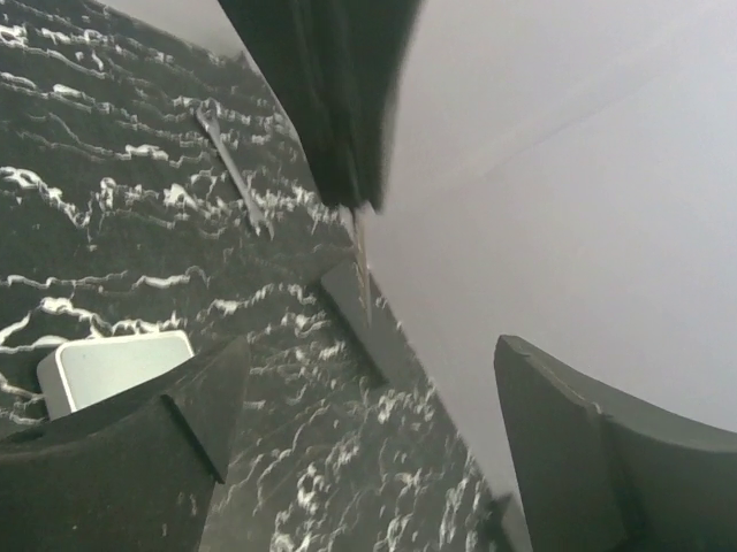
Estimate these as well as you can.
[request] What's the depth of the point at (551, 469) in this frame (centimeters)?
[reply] I'd estimate 10.1 centimeters.
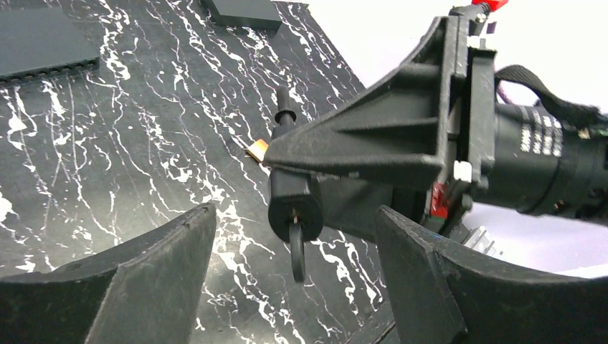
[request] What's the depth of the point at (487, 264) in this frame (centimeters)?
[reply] I'd estimate 7.9 centimeters.
